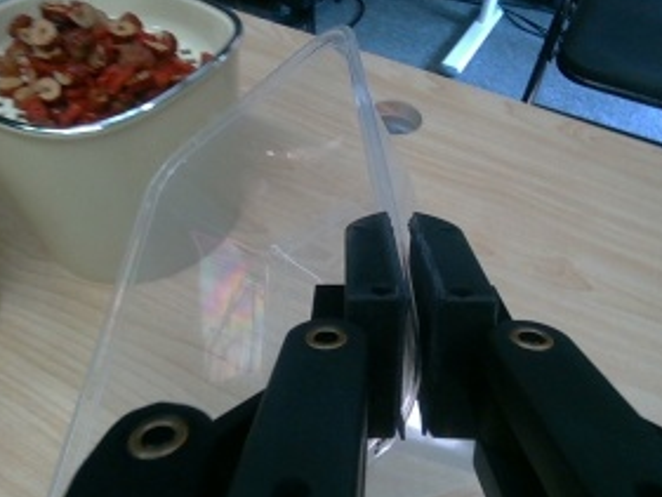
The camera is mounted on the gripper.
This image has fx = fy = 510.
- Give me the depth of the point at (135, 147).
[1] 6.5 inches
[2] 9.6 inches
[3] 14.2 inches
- 2
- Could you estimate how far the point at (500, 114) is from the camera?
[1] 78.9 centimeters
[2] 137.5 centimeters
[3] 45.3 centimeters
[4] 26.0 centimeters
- 3
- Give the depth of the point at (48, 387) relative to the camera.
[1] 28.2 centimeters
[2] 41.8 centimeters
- 1
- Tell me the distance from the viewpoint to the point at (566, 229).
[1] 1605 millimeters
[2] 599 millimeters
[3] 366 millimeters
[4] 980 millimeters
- 3
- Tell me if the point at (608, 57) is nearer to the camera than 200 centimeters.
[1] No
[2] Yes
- 2
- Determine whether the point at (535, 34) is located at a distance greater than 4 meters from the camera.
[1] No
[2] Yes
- 1
